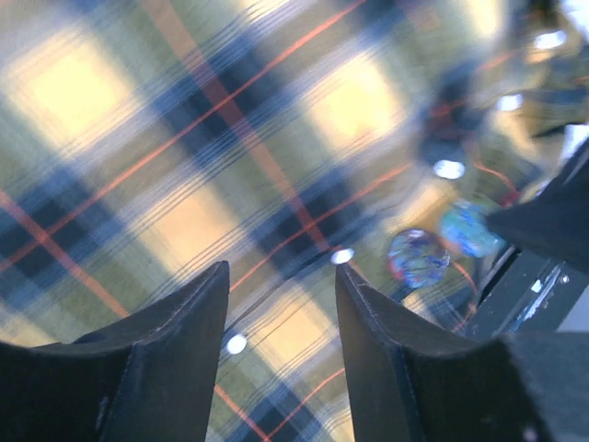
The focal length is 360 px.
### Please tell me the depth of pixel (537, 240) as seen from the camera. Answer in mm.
Depth: 202 mm.

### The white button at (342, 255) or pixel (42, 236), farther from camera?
The more distant is the white button at (342, 255).

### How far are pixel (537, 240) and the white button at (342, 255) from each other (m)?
approx 0.127 m

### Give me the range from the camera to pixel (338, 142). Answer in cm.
About 24.5 cm.

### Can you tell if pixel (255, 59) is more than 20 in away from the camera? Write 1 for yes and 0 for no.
0

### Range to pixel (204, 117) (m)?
Looks like 0.229 m.

